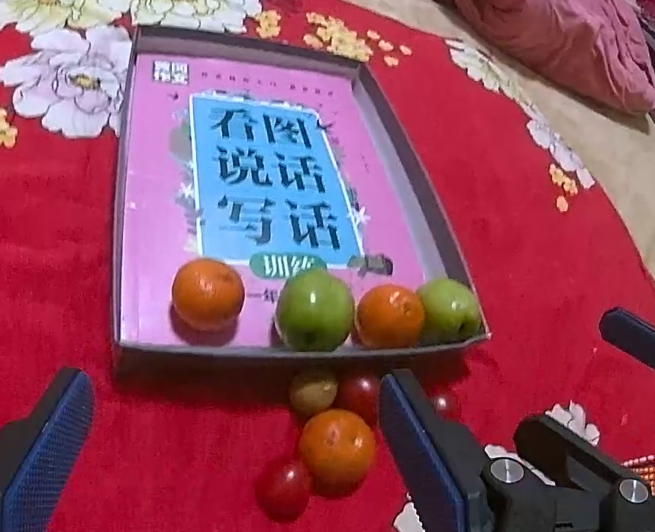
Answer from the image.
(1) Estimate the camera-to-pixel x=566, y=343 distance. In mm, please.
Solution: 363
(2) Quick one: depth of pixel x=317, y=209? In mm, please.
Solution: 340
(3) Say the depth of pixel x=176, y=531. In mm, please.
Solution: 191
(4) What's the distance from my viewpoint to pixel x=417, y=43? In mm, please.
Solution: 569
